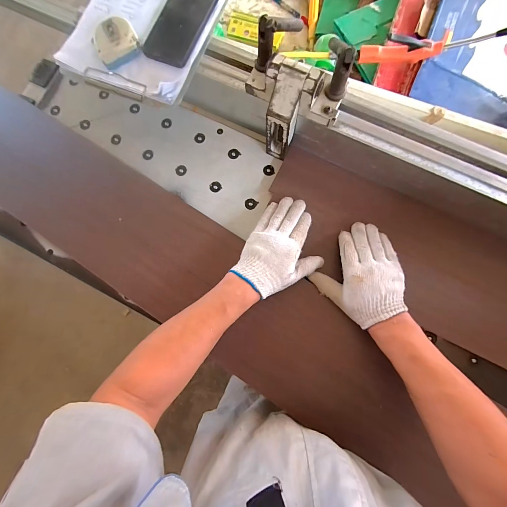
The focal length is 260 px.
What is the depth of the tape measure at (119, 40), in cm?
41.8
